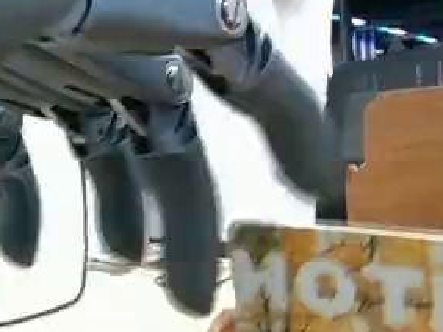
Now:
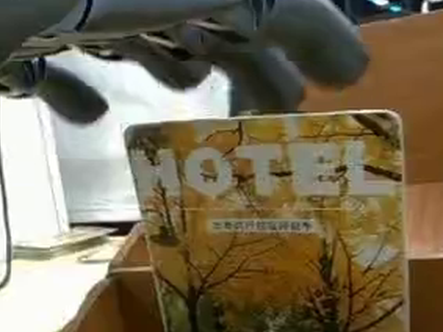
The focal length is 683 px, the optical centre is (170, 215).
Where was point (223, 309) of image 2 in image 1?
out of view
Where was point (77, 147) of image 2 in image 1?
hidden
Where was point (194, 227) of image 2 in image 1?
out of view
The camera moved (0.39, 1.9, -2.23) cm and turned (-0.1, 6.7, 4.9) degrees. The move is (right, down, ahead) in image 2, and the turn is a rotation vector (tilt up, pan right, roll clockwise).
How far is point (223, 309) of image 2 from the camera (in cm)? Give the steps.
Same point in image 1: out of view, so can't triangulate
Estimated depth ~ 14.1 cm
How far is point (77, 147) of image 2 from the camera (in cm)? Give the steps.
Same point in image 1: hidden, so can't triangulate
Estimated depth ~ 75.1 cm
